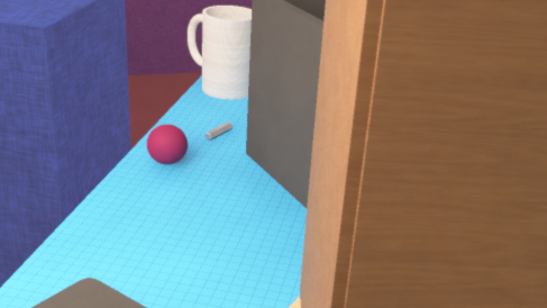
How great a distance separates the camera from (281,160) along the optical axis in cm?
67.8

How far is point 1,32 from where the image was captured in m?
1.318

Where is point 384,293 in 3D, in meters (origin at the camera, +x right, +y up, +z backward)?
(0.054, -0.067, -0.338)

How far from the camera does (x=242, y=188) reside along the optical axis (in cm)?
67.9

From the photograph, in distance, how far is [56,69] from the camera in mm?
1360

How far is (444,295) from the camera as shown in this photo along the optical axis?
33.9cm

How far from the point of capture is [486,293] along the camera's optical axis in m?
0.339

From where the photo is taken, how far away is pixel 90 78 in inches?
59.19

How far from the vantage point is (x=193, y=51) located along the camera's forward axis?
3.015ft

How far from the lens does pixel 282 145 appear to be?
0.671 metres
